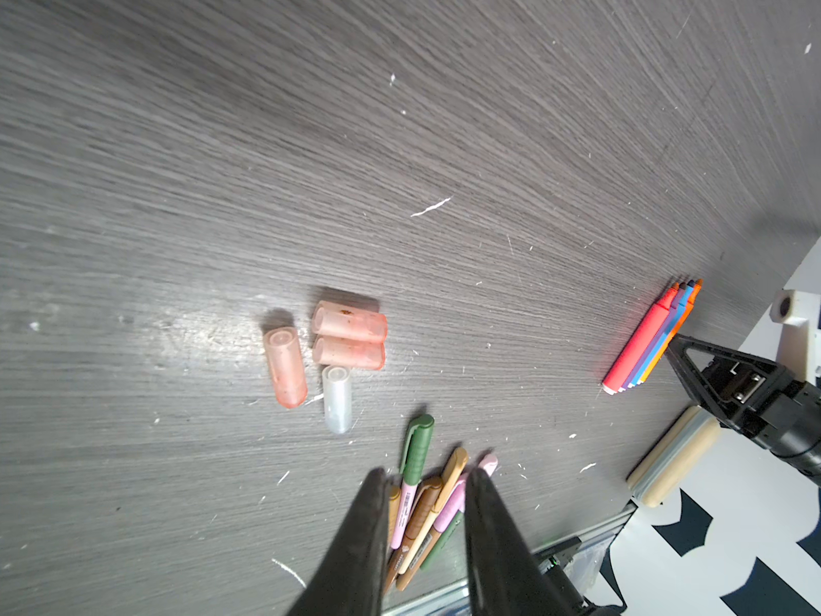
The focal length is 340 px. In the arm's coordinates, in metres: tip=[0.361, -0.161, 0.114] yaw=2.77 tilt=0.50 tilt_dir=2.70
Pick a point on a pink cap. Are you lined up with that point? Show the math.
Pink cap: pixel (284, 353)
Where the gripper would land: (328, 323)
Gap right in the picture ≈ -0.022 m
Gap up in the picture ≈ -0.009 m
Picture right, in the arm's axes = (cos(yaw), sin(yaw)) = (cos(2.77), sin(2.77)) = (-0.932, 0.363)
Picture up, in the arm's axes = (-sin(yaw), cos(yaw)) = (-0.363, -0.932)
Move = gap right × picture right + gap up × picture up = -0.022 × (-0.932, 0.363) + (-0.009) × (-0.363, -0.932) = (0.024, 0.000) m
Target = tip + move = (0.361, -0.161) + (0.024, 0.000) = (0.385, -0.161) m
Length of the move = √(0.024² + 0.000²) = 0.024 m
Lined up (within 0.02 m)? 0.024 ≥ 0.02, so no
